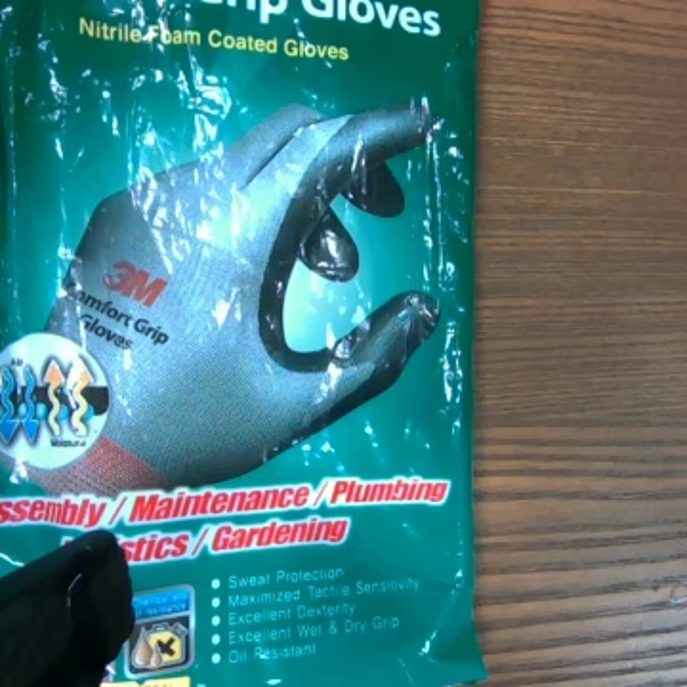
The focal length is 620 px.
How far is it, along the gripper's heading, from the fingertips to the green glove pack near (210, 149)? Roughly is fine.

The green glove pack near (210, 149): 0.09 meters.

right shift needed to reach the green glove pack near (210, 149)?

No

